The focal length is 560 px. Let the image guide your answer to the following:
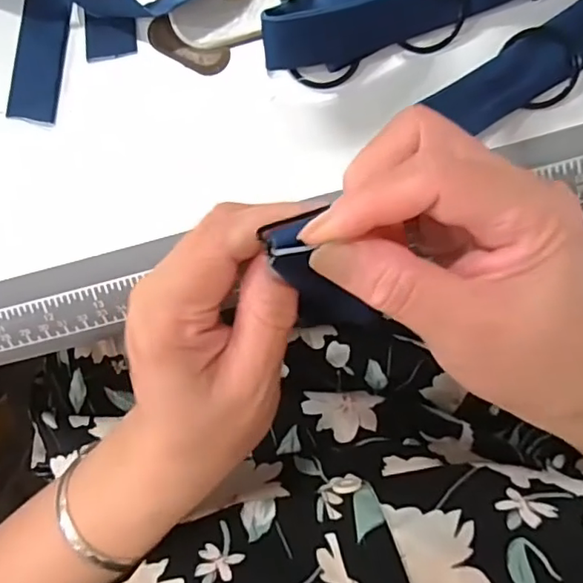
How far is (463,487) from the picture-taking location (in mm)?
251

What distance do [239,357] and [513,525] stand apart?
0.119m

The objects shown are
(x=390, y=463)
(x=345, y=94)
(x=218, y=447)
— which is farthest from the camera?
(x=390, y=463)

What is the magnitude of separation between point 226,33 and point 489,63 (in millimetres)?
118

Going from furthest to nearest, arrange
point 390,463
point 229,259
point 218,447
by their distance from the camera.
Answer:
1. point 390,463
2. point 218,447
3. point 229,259

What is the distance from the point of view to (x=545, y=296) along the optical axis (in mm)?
181

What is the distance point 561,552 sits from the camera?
0.223 meters

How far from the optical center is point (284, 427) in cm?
36.7

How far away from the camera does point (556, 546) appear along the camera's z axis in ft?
0.736

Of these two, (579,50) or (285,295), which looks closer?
(285,295)

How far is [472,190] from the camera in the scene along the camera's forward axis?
0.170 meters

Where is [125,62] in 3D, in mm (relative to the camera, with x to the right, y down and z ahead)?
(-79, -110, 250)

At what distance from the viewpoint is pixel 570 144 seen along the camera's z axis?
26.7 cm

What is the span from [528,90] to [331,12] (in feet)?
0.302

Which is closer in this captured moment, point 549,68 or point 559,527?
point 559,527

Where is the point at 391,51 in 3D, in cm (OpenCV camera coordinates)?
(4.4, -11.0, 25.8)

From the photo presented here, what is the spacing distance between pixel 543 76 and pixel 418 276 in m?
0.139

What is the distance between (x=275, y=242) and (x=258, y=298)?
22 millimetres

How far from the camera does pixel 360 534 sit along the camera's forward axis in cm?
24.5

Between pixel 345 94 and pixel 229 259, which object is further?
pixel 345 94

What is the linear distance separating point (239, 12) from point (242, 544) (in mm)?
236

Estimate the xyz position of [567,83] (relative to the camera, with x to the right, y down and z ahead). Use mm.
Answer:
(117, -92, 261)

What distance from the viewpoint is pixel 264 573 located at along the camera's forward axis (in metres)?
0.235
